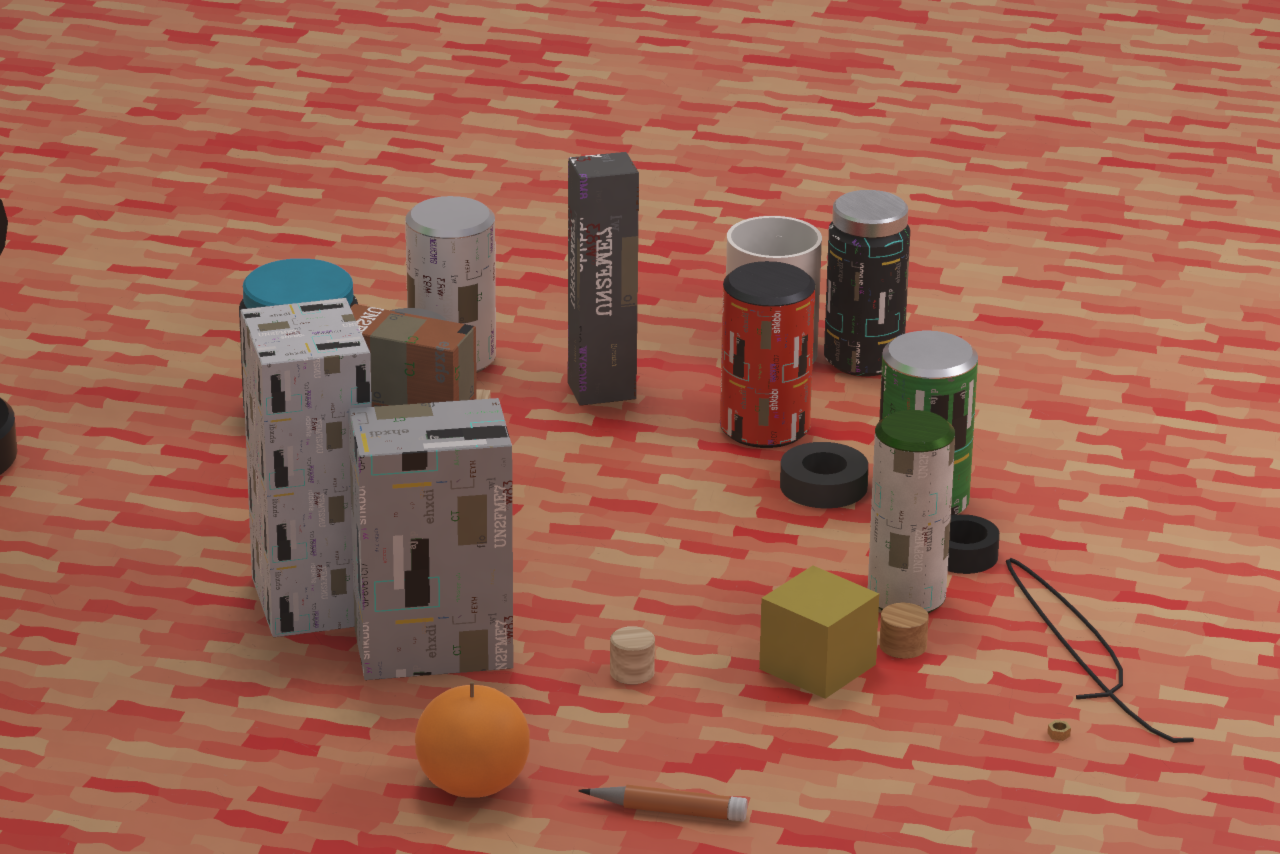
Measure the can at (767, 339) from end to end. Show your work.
Actual size ≈ 13.4 cm
Endpoints: (765, 447), (769, 261)
Size in the image = sqrt((769 - 765)^2 + (447 - 261)^2) = 186 px
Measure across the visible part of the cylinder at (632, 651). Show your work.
Actual size ≈ 3.8 cm
Endpoints: (632, 626), (632, 684)
Size in the image = 684 - 626 = 58 px
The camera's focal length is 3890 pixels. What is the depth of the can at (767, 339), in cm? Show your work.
Depth = focal length * actual size / size in the image = 3890 * 13.4 / 186 = 280.2 cm
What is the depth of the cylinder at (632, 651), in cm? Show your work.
Depth = focal length * actual size / size in the image = 3890 * 3.8 / 58 = 254.9 cm
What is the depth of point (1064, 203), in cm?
317.6
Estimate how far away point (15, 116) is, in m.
3.303
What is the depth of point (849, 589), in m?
2.536
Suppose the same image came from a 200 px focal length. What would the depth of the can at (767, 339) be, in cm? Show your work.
Depth = focal length * actual size / size in the image = 200 * 13.4 / 186 = 14.4 cm
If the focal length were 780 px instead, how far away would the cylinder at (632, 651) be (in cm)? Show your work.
Depth = focal length * actual size / size in the image = 780 * 3.8 / 58 = 51.1 cm
